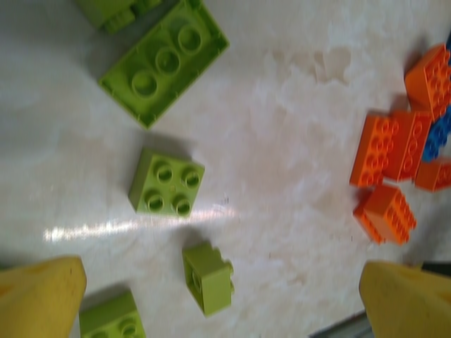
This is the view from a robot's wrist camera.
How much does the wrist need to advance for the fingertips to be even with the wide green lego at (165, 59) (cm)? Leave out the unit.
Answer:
7.9
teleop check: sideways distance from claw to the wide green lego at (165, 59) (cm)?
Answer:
2.9 to the left
